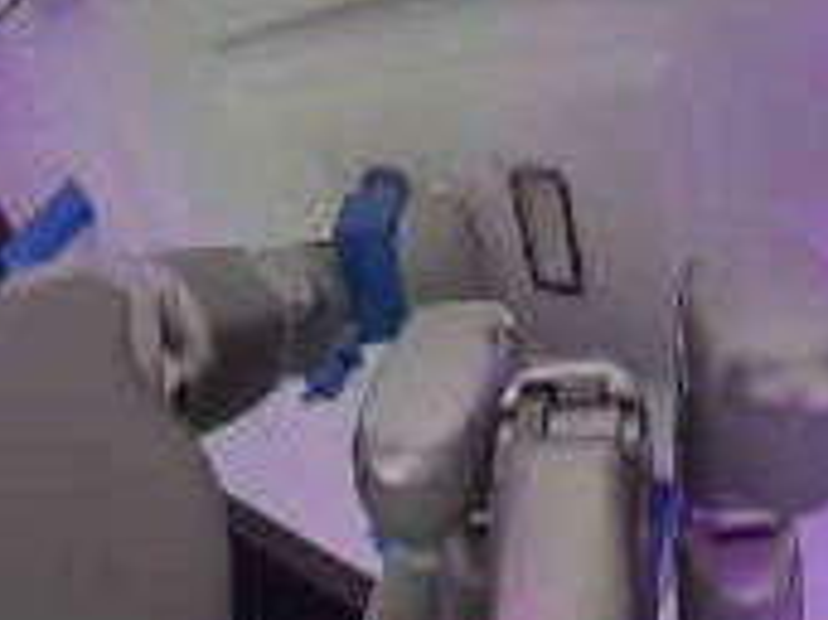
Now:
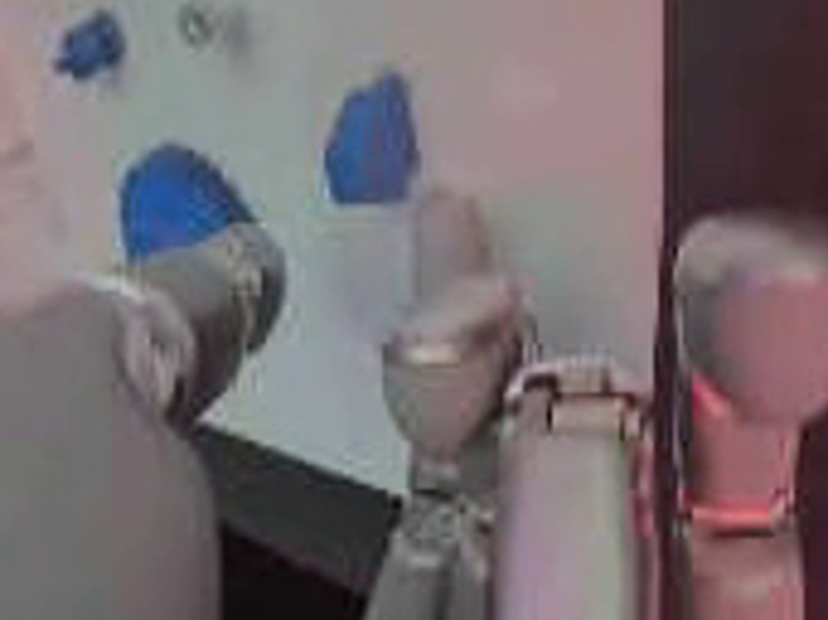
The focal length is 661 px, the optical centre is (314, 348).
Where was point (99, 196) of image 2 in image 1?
[326, 441]
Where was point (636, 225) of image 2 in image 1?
out of view
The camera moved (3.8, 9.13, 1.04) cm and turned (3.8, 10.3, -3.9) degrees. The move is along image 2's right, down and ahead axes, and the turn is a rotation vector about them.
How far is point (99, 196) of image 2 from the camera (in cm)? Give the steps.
Match in image 1: (326, 441)
Lens distortion: too large to triangulate
Depth ≈ 24.2 cm
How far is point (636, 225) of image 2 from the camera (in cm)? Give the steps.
Match in image 1: out of view, so can't triangulate
Depth ≈ 12.9 cm
